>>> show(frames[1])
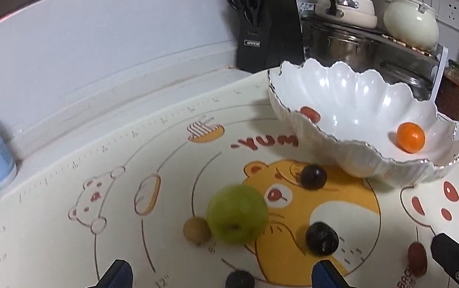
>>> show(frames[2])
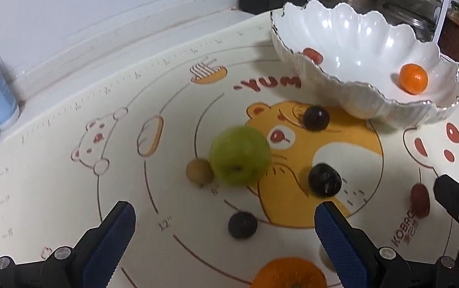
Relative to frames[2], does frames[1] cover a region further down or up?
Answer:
up
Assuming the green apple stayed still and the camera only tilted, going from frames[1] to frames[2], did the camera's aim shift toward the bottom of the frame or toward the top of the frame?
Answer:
toward the bottom of the frame
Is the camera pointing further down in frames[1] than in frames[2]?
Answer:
no
